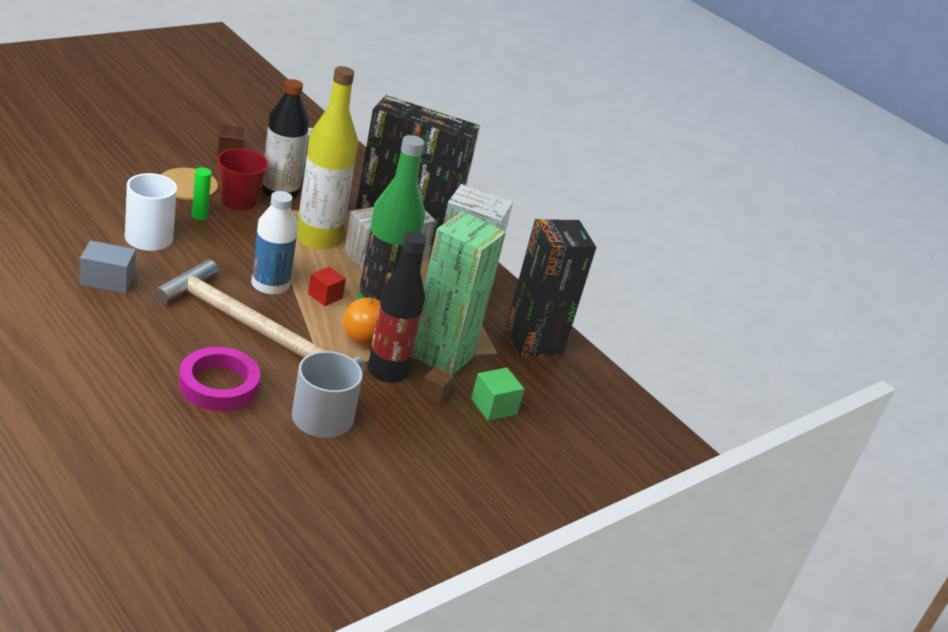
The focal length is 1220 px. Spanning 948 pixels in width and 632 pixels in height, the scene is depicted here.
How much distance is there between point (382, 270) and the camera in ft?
5.873

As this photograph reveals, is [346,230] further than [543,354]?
Yes

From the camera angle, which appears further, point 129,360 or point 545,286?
point 545,286

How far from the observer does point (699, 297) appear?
3.551 metres

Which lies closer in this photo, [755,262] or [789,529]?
[789,529]

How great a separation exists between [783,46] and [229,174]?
3873 millimetres

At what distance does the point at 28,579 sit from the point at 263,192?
0.907 meters

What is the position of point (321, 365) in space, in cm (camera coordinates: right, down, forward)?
(-20.8, 6.8, 165.3)

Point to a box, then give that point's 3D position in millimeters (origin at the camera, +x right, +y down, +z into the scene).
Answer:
[457, 291], at (-23, -34, 1706)

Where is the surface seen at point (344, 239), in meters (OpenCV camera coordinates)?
(-0.215, -0.127, 2.022)

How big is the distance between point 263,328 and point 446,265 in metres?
0.287

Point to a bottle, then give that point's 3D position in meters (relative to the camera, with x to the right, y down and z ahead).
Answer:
(329, 169), at (-0.226, -0.228, 1.897)

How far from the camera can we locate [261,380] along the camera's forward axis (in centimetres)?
169.4

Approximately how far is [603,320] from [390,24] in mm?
1883

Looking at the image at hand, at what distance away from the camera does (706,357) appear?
330.7cm

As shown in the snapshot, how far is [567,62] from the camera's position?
474.5 centimetres

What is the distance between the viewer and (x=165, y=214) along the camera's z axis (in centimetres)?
186.0

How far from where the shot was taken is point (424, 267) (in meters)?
2.002

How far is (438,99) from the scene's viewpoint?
4.253 m
